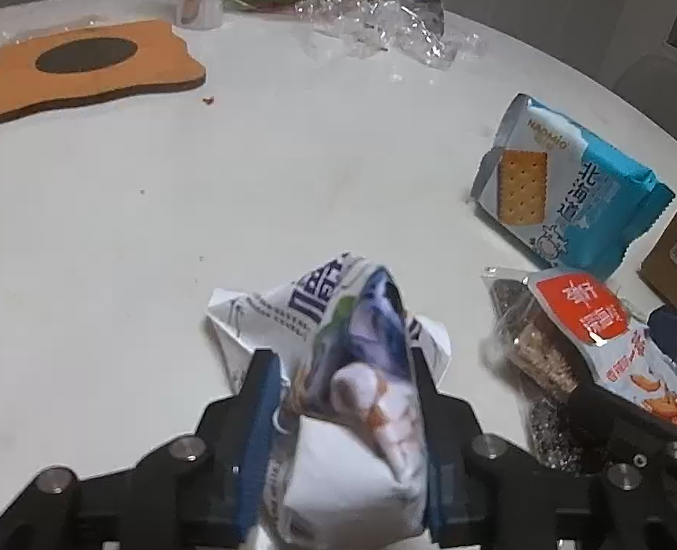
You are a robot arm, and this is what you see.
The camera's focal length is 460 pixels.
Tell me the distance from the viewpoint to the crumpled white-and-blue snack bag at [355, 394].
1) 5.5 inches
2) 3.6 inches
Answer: 2)
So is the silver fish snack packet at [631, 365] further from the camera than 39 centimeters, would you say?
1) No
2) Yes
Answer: 1)
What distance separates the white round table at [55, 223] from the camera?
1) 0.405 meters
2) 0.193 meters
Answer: 2)
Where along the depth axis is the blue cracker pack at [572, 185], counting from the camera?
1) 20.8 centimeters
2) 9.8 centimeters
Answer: 1)
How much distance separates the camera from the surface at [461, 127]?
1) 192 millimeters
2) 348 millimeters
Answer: 2)
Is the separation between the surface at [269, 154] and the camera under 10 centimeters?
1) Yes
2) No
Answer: 2)
